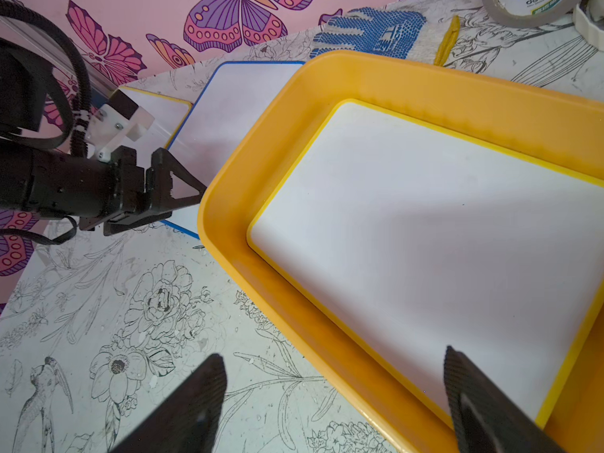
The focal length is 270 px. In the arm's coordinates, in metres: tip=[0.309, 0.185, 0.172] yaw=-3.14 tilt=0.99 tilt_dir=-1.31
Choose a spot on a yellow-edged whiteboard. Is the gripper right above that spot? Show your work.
Yellow-edged whiteboard: pixel (433, 239)
Spot straight below the gripper: (400, 369)
Error right in the picture ≈ 0.040 m
Error up in the picture ≈ 0.098 m
Picture right, in the arm's axes = (cos(yaw), sin(yaw)) = (cos(-3.14), sin(-3.14)) = (-1.000, -0.002)
Picture up, in the arm's axes = (-sin(yaw), cos(yaw)) = (0.002, -1.000)
Move = error right × picture right + error up × picture up = 0.040 × (-1.000, -0.002) + 0.098 × (0.002, -1.000) = (-0.040, -0.098) m
Goal = tip + move = (0.309, 0.185) + (-0.040, -0.098) = (0.269, 0.087) m
Length of the move = √((-0.040)² + (-0.098)²) = 0.106 m
Lined up (within 0.02 m)? 0.106 ≥ 0.02, so no
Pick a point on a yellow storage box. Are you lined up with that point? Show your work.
Yellow storage box: pixel (372, 69)
Spot straight below the gripper: (400, 369)
Error right in the picture ≈ 0.006 m (measured in the arm's xy plane; from this camera angle, the point appears left of the landing spot)
Error up in the picture ≈ 0.269 m
Picture right, in the arm's axes = (cos(yaw), sin(yaw)) = (cos(-3.14), sin(-3.14)) = (-1.000, -0.002)
Picture up, in the arm's axes = (-sin(yaw), cos(yaw)) = (0.002, -1.000)
Move = error right × picture right + error up × picture up = 0.006 × (-1.000, -0.002) + 0.269 × (0.002, -1.000) = (-0.005, -0.269) m
Goal = tip + move = (0.309, 0.185) + (-0.005, -0.269) = (0.304, -0.084) m
Length of the move = √((-0.005)² + (-0.269)²) = 0.269 m
Lined up (within 0.02 m)? 0.269 ≥ 0.02, so no
